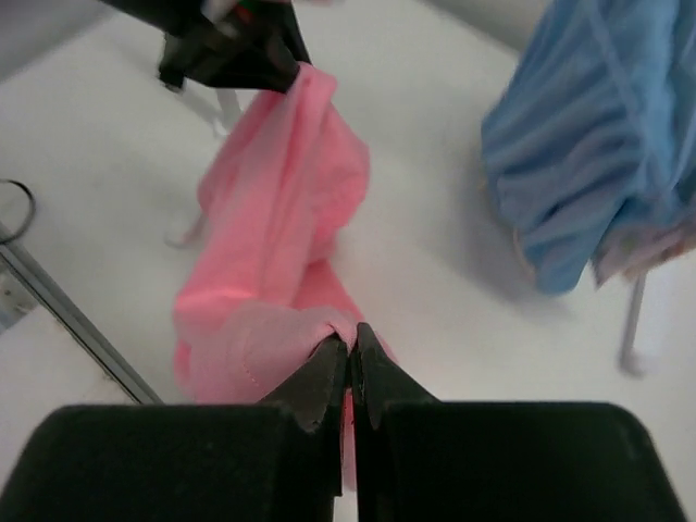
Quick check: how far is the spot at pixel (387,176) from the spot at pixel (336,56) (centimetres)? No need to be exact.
Roughly 23 centimetres.
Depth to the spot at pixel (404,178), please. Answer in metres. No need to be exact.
That's 0.57 metres.
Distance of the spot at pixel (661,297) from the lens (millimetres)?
The depth is 492 millimetres.
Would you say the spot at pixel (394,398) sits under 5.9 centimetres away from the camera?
Nope.
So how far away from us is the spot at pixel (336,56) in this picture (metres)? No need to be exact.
Somewhere near 0.66 metres.
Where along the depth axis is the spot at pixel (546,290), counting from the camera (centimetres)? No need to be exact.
About 45 centimetres.
